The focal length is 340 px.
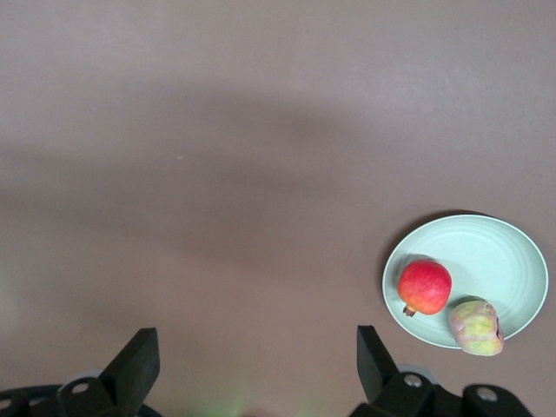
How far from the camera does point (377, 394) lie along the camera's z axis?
11.1 cm

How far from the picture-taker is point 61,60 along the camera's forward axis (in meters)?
0.55

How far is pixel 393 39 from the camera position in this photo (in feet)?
1.44

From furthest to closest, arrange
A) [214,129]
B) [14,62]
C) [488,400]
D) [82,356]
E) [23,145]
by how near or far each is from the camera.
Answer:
[82,356], [23,145], [14,62], [214,129], [488,400]

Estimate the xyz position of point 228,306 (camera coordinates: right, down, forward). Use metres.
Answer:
(-0.096, 0.181, 0.629)

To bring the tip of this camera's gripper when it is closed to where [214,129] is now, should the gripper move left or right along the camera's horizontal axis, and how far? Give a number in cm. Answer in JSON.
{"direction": "left", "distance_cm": 9.3}

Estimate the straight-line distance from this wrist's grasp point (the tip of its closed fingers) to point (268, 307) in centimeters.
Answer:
46.3

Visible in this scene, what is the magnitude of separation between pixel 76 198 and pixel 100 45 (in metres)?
0.28

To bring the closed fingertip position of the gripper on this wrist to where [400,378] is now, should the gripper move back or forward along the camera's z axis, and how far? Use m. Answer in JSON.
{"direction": "back", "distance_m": 0.058}

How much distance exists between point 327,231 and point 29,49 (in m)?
0.58

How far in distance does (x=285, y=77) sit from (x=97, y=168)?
374 mm

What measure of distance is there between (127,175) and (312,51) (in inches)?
14.74

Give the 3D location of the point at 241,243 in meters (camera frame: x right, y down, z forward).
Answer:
(-0.067, 0.059, 0.583)

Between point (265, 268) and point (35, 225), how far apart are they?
0.48 meters

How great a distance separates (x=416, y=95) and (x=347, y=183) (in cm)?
15.4

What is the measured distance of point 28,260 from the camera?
70.8 cm

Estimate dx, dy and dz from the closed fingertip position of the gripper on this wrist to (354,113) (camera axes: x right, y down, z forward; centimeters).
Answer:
(11.7, -19.7, 31.4)

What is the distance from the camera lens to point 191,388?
0.72 metres

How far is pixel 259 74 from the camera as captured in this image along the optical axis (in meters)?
0.49

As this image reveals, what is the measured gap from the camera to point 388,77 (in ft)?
1.49

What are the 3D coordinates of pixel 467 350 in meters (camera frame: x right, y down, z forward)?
(0.274, 0.206, 0.487)

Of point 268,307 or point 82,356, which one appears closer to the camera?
point 268,307

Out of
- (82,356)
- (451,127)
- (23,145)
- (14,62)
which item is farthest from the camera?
(82,356)

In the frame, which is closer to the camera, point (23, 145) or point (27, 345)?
point (23, 145)

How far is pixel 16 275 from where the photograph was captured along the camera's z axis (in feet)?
2.40

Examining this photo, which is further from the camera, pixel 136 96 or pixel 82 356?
pixel 82 356

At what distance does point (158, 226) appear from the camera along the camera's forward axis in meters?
0.61
